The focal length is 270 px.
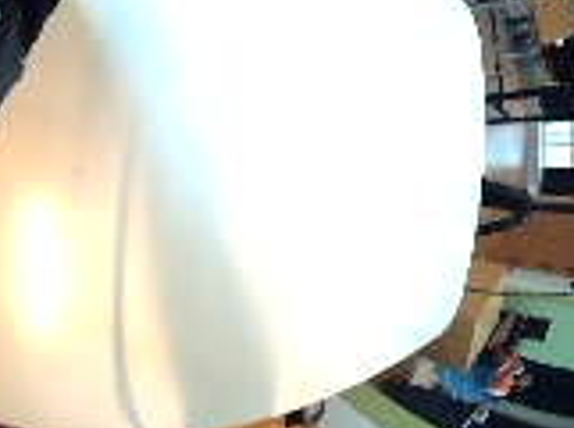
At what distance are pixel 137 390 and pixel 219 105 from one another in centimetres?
29.8

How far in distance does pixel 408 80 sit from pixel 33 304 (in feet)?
1.768

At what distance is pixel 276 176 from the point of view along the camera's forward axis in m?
0.265

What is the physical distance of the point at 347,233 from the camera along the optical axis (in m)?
0.342

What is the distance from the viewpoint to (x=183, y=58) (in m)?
0.190

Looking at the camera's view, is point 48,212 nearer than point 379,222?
Yes

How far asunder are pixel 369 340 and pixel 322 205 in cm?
26.2

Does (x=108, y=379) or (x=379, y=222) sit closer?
(x=108, y=379)

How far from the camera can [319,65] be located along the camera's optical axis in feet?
0.882

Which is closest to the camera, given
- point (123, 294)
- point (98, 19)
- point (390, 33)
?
point (98, 19)

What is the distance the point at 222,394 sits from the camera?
0.285 meters

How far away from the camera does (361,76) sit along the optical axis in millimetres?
310

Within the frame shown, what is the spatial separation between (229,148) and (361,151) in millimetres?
179

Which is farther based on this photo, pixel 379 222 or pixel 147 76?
pixel 379 222

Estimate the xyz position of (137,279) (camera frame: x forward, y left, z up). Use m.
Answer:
(0.210, 0.126, -0.061)

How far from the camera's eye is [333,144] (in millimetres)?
302

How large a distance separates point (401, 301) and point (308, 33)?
17.39 inches

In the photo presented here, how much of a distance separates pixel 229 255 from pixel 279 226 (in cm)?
5.9

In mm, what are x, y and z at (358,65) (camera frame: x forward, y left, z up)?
(303, -95, 182)

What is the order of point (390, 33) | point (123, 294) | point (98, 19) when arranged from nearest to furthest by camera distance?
point (98, 19) < point (123, 294) < point (390, 33)

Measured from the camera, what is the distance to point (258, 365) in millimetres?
304

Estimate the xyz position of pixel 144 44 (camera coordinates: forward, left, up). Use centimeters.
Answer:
(16.9, 11.4, 13.5)

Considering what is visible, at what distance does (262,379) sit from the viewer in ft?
1.024
